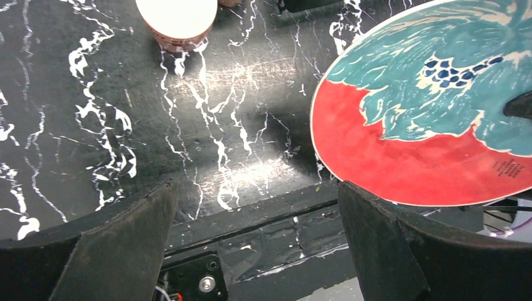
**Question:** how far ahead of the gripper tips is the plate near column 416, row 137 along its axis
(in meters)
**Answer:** 0.093 m

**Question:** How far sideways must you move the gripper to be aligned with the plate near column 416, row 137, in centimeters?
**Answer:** Right by 15.0 cm

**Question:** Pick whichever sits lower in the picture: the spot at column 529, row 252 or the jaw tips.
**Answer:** The spot at column 529, row 252

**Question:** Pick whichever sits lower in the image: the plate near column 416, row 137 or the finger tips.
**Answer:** The finger tips

